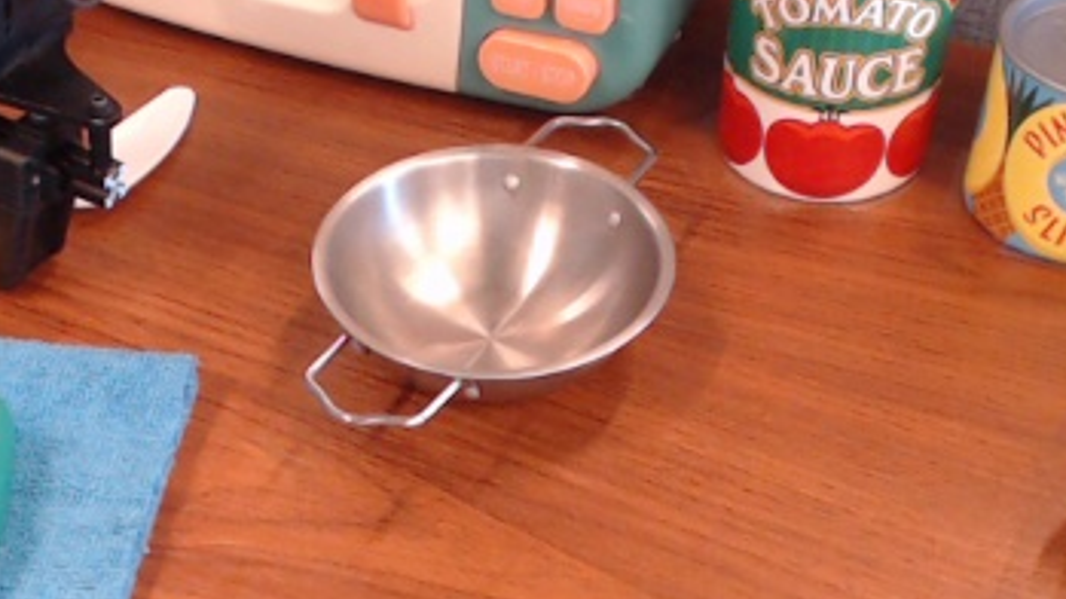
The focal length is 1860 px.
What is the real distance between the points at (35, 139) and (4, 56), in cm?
2.4
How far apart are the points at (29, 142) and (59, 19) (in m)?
0.041
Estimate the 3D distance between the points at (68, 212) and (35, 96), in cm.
4.9
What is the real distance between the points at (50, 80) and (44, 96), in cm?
0.8
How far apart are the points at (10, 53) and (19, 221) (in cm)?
4.6
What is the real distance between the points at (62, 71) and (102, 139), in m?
0.024
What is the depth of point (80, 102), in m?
0.499
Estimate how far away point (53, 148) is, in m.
0.510
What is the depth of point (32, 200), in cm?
51.2
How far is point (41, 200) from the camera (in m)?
0.515
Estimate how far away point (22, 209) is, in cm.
51.4
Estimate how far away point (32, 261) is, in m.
0.530
